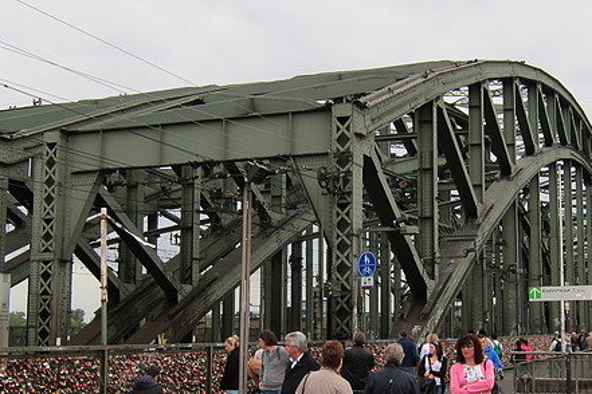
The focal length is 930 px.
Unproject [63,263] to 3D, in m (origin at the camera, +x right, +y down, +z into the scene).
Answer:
(-5.73, 1.65, 23.29)

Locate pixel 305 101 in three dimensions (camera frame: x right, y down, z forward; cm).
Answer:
(23, -223, 2160)

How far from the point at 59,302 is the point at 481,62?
15.9m

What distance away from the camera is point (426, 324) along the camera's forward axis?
23.5 meters

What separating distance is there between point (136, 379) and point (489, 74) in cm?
2186

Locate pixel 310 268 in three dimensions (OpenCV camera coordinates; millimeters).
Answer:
(748, 3589, 46200)

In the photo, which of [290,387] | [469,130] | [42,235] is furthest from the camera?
[469,130]

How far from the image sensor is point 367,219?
44829 mm

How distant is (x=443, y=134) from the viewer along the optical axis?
27.5 meters

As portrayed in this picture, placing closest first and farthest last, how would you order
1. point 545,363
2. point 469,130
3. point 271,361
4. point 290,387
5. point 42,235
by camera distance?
1. point 290,387
2. point 271,361
3. point 545,363
4. point 42,235
5. point 469,130

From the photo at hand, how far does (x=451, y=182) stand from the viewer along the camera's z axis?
38457 millimetres

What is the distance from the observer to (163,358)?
13600 millimetres

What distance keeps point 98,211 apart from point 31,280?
8049mm

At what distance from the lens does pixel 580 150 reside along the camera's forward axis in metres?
48.5

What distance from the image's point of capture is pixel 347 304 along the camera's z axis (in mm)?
18627

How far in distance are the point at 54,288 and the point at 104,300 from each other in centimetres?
783

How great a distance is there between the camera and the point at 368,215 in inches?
1742

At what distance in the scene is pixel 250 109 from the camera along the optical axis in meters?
22.1

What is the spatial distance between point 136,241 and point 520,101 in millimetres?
16735

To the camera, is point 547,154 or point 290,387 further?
point 547,154

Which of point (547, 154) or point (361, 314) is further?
point (547, 154)

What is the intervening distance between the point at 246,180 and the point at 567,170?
3777 cm

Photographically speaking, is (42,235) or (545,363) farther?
(42,235)
